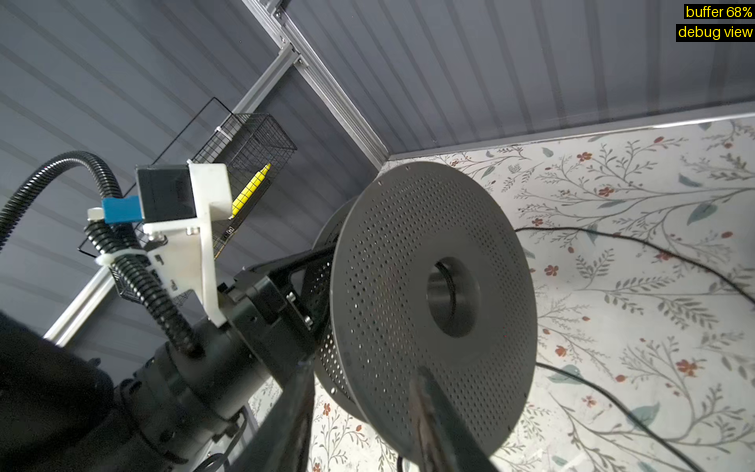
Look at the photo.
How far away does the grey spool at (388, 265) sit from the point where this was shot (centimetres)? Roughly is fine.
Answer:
17 cm
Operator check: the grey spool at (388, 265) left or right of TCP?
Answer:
right
